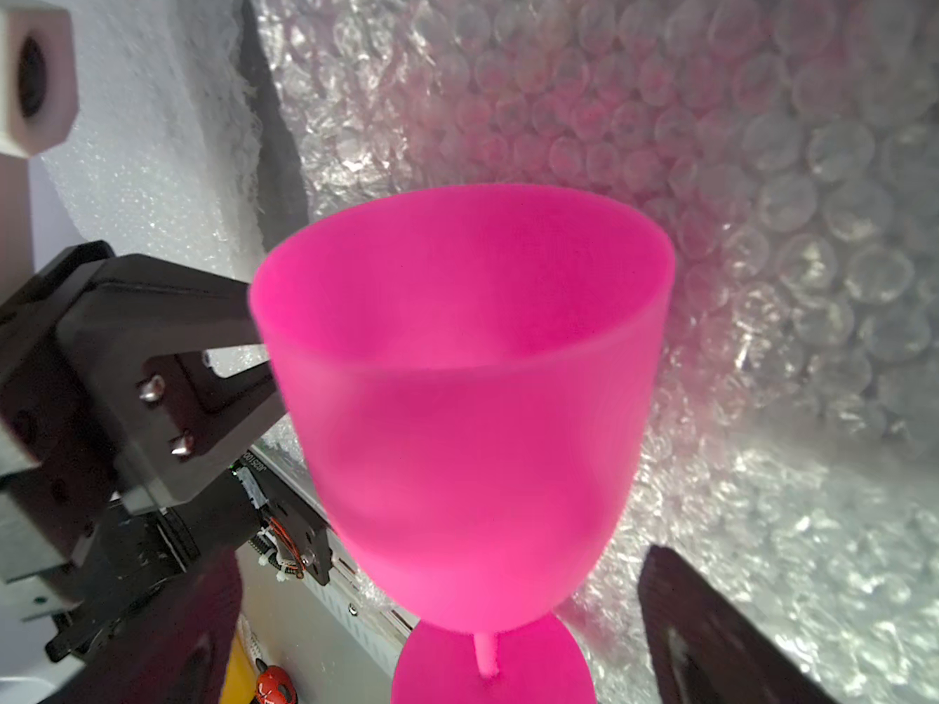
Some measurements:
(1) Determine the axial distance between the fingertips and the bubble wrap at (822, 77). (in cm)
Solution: 3.0 cm
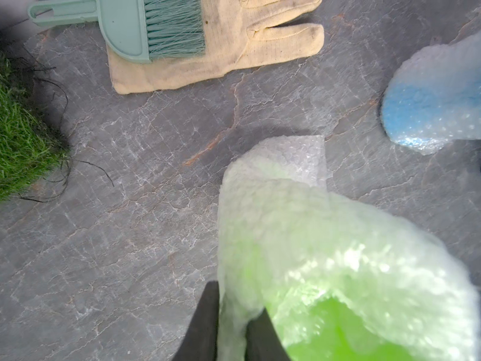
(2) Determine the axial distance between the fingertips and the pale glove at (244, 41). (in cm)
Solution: 20.5 cm
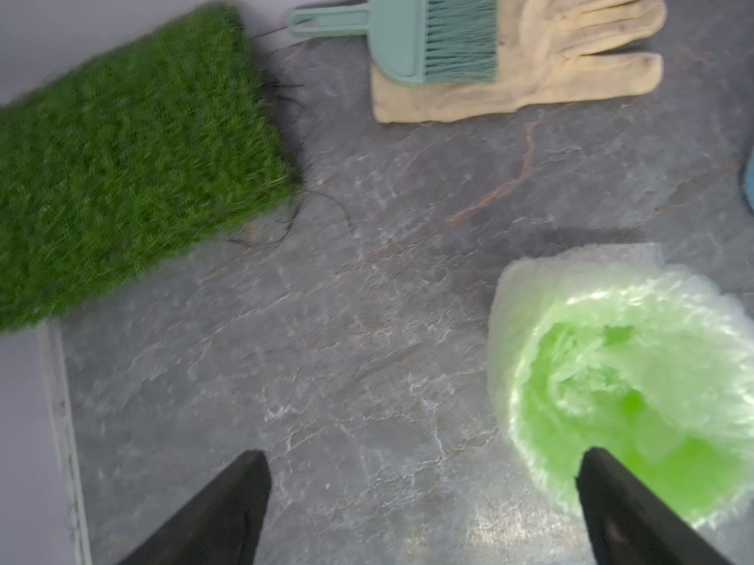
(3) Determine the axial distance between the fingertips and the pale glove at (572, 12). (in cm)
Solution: 29.3 cm
